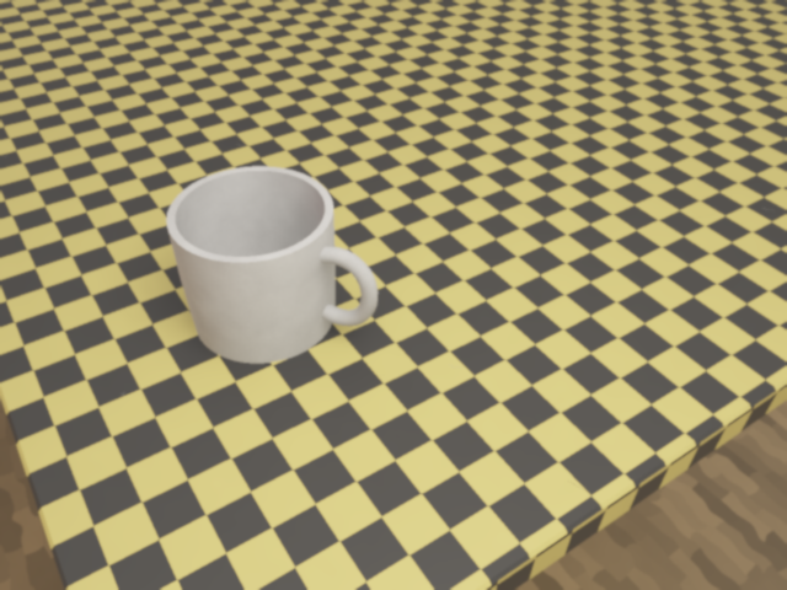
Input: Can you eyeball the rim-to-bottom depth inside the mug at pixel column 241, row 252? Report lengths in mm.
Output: approximately 79 mm
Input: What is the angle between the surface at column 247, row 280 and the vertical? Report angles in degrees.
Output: approximately 0°
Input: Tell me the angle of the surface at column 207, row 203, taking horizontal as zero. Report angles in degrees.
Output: approximately 90°
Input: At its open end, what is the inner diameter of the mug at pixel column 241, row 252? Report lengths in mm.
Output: approximately 86 mm
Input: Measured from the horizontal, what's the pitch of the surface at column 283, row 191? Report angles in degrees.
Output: approximately 90°
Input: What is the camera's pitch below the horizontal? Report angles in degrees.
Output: approximately 42°
